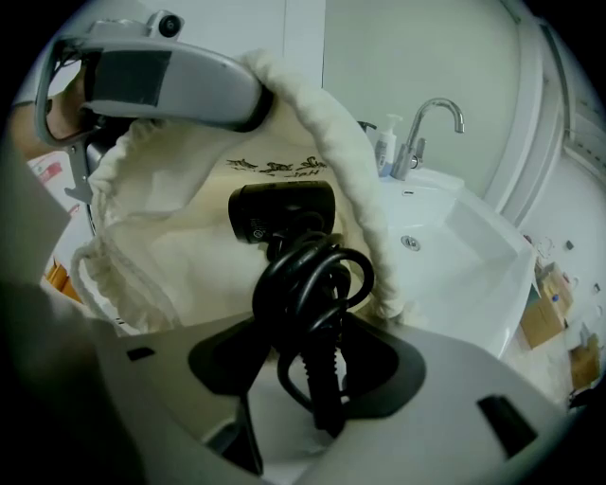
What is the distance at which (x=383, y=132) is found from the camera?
287 mm

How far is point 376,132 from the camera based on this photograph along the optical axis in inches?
11.28

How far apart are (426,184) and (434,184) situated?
6.5cm

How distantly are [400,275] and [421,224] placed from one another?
274 mm

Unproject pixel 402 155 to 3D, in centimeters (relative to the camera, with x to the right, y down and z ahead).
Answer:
(29.2, -25.8, 34.0)

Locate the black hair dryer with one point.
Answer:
(281, 210)

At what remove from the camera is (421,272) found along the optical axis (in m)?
0.316

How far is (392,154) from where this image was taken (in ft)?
1.029

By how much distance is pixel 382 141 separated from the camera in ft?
0.983

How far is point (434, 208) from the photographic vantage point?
417mm

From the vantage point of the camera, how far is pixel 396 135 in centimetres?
30.5

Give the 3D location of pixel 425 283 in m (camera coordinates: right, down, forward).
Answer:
(0.304, 0.105, 0.291)

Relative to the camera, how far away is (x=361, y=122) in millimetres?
265
